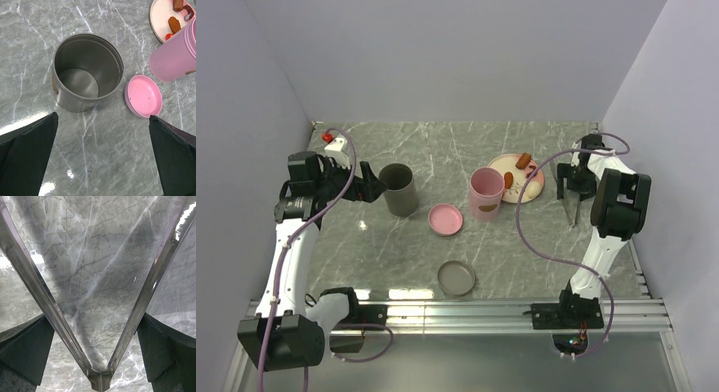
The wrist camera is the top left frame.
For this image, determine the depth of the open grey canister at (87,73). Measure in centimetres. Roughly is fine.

39 centimetres

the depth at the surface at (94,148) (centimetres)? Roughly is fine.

37 centimetres

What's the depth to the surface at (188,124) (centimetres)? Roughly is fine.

45 centimetres

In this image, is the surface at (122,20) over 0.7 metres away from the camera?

No

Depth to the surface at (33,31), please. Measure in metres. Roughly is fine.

0.38 metres

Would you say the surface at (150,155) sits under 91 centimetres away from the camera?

Yes

